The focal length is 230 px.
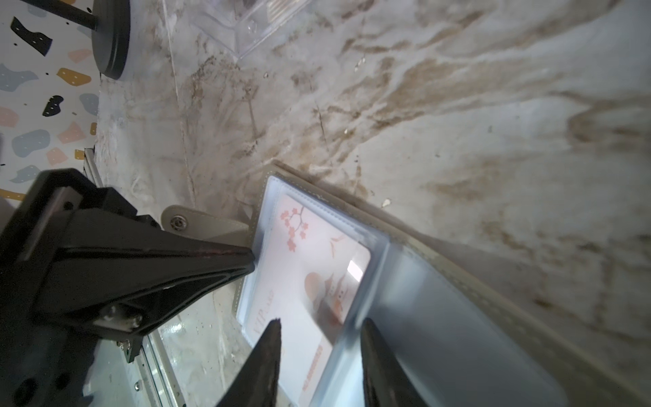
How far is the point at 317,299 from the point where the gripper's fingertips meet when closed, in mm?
14

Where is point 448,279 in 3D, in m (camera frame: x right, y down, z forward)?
(0.046, 0.026, 0.083)

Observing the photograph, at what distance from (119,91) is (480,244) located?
17.55 inches

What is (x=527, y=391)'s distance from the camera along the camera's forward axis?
0.071 metres

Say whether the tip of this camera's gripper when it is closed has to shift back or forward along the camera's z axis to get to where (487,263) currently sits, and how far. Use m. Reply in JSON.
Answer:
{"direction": "back", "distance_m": 0.019}

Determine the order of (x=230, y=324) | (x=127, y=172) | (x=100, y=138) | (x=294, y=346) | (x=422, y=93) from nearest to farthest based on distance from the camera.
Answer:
1. (x=422, y=93)
2. (x=294, y=346)
3. (x=230, y=324)
4. (x=127, y=172)
5. (x=100, y=138)

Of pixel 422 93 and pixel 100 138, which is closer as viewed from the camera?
pixel 422 93

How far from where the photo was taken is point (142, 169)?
0.898 feet

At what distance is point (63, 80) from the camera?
40.5cm

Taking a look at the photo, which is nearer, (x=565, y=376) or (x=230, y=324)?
(x=565, y=376)

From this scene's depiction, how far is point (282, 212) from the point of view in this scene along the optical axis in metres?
0.121

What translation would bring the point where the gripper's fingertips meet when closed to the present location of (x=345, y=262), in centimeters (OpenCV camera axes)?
(1.0, -2.6, 0.3)

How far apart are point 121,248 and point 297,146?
3.70 inches

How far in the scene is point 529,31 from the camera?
6.9cm

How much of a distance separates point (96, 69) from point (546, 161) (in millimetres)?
639

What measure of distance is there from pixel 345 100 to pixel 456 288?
8.5 centimetres

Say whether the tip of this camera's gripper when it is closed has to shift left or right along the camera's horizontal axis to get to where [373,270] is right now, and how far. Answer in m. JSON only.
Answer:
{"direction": "right", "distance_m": 0.021}

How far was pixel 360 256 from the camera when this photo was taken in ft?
0.312

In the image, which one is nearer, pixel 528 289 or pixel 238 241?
pixel 528 289

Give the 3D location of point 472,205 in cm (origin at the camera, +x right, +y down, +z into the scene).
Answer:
(5.2, 0.1, 7.8)

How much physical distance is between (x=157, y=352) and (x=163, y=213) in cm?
22.6

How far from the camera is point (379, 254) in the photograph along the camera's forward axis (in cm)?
9.5

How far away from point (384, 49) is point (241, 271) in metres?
0.124

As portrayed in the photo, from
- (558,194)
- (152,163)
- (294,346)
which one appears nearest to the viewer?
(558,194)

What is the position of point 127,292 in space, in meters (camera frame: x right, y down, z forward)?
(-0.083, 0.036, 0.098)

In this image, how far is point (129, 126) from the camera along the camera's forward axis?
11.80 inches

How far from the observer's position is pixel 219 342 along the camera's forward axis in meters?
0.180
